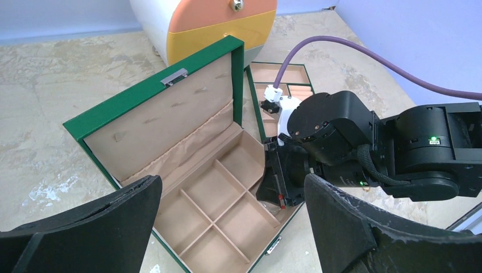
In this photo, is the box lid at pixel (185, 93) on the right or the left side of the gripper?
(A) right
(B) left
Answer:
B
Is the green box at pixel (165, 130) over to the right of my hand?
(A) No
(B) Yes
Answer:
A
